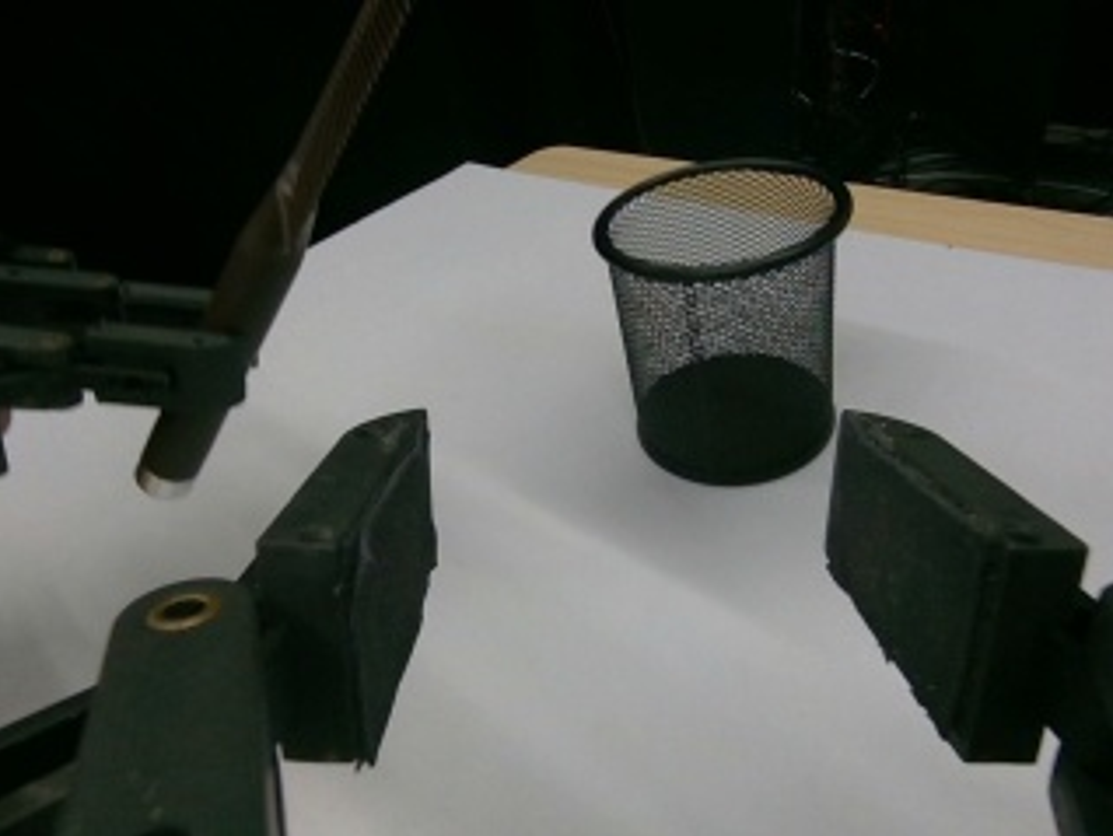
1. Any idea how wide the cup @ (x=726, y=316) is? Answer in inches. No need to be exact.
about 3 inches
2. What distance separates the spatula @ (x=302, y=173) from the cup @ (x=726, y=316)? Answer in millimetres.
about 136 millimetres
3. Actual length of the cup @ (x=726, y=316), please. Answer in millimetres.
about 127 millimetres
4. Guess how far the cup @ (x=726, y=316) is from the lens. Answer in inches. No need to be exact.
about 10 inches
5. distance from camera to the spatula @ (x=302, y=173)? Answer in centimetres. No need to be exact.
about 20 centimetres
